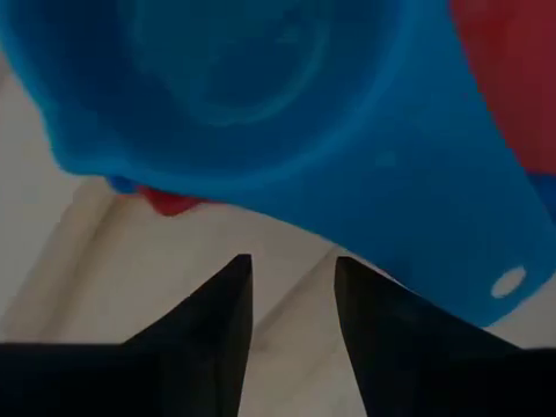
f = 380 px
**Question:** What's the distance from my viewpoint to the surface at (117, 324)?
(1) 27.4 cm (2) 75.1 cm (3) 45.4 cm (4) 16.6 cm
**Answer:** 4

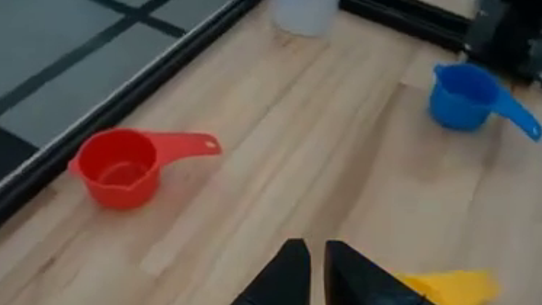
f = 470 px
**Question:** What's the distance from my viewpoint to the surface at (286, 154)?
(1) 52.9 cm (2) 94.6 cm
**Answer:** 1

